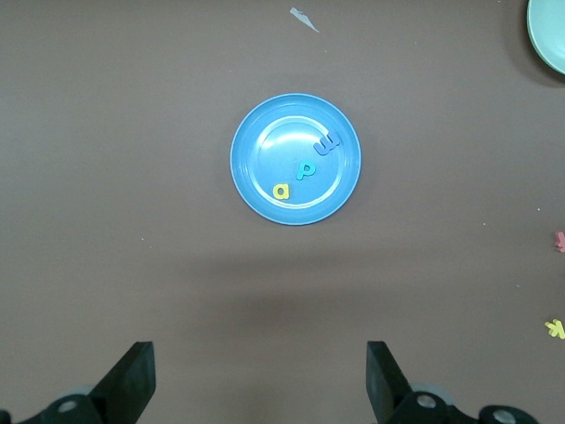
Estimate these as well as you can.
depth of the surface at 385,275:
0.58 m.
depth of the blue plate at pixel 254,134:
0.55 m.
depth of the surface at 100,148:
0.57 m.
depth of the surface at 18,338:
0.61 m.
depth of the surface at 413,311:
0.59 m.
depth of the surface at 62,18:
0.55 m.
